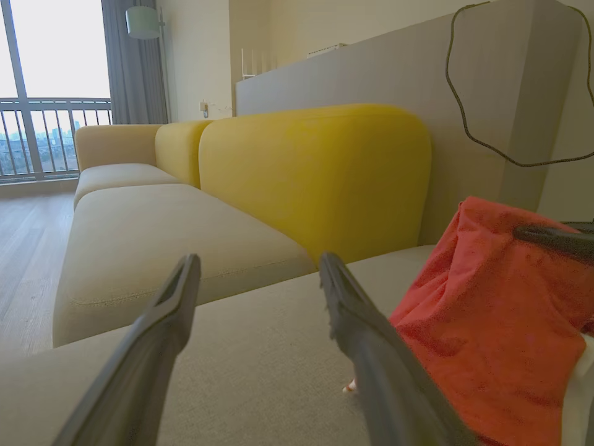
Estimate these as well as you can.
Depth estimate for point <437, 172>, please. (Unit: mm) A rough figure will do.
850 millimetres
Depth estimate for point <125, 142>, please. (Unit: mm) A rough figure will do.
2471 millimetres
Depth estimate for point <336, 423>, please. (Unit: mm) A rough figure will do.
248 millimetres
